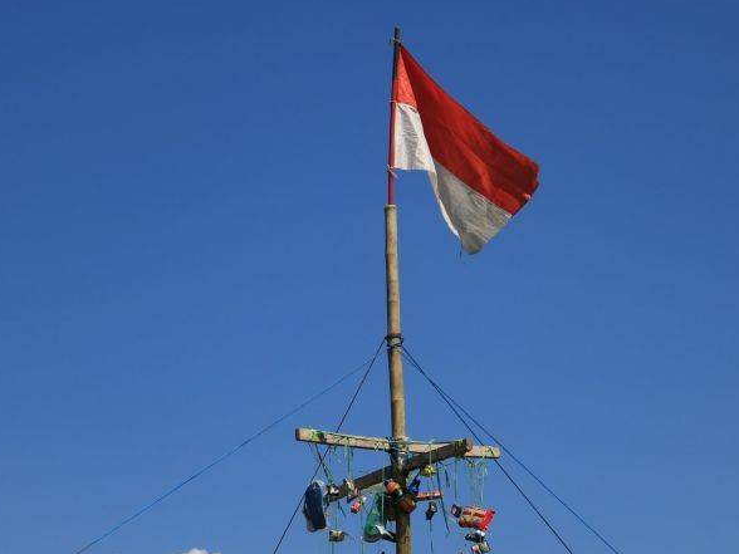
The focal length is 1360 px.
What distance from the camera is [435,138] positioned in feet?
74.1

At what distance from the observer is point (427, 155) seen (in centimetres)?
2251

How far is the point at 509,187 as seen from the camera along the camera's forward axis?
73.7 feet

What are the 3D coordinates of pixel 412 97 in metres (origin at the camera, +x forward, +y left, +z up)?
(22.68, -0.72, 2.99)

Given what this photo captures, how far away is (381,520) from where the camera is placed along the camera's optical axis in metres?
19.9

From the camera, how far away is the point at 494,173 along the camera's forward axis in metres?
22.5

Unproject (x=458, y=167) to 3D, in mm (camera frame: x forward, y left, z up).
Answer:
(22581, -1471, 1812)

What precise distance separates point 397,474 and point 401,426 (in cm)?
69

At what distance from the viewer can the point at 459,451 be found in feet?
63.2

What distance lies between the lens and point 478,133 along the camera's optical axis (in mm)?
22653

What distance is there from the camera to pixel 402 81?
22.7 meters

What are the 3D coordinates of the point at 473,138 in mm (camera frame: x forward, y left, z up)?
(22652, -1726, 2297)

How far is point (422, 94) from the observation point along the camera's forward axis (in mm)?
22682

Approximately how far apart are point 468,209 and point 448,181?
1.86 ft
